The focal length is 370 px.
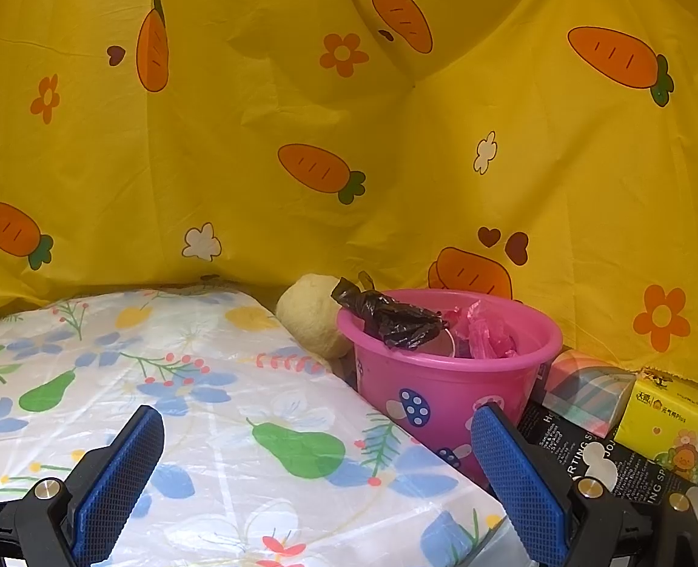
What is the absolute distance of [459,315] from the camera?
484 millimetres

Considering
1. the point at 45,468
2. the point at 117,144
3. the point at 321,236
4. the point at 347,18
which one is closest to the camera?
the point at 45,468

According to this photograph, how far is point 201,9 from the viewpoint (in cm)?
47.8

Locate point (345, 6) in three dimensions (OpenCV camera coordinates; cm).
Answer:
(0.7, -46.8, 50.7)

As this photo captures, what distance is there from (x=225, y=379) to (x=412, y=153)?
1.709 feet

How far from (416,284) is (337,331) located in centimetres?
20.0

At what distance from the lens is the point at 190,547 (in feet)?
0.580

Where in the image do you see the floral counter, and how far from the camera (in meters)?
[222, 395], 0.351 meters

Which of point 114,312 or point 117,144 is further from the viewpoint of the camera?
point 114,312

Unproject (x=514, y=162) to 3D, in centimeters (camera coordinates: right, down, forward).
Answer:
(24.6, -18.0, 49.6)

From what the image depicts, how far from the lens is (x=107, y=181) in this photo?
44.4cm

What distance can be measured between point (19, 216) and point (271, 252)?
0.462 m

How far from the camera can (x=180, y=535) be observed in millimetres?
184

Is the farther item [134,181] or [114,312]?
[114,312]

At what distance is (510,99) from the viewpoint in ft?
1.582

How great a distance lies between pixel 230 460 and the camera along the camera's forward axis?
263 millimetres

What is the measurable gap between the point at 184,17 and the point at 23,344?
56.7 cm

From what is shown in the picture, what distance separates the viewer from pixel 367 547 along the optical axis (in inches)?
7.67
